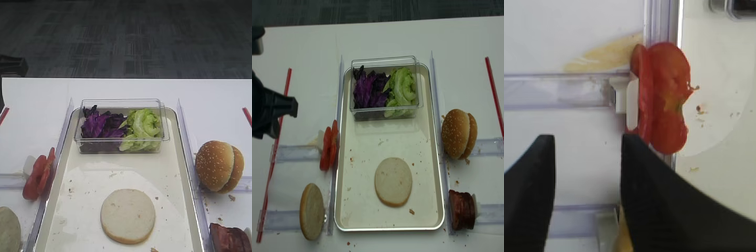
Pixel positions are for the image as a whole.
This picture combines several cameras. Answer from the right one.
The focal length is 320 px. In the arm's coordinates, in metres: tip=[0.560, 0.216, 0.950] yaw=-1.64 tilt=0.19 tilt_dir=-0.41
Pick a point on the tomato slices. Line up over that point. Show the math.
Tomato slices: pixel (661, 95)
Where the gripper would land: (573, 76)
Offset right in the image ≈ 0.068 m
Offset up in the image ≈ -0.007 m
Image right, in the arm's axes = (cos(yaw), sin(yaw)) = (cos(-1.64), sin(-1.64)) = (-0.069, -0.998)
Image up, in the arm's axes = (-sin(yaw), cos(yaw)) = (0.998, -0.069)
Move = offset right × image right + offset up × image up = 0.068 × (-0.069, -0.998) + (-0.007) × (0.998, -0.069) = (-0.012, -0.067) m
Target = tip + move = (0.560, 0.216) + (-0.012, -0.067) = (0.548, 0.149) m
Distance to move = √((-0.012)² + (-0.067)²) = 0.068 m
Lined up to begin with (within 0.02 m)? 0.068 ≥ 0.02, so no
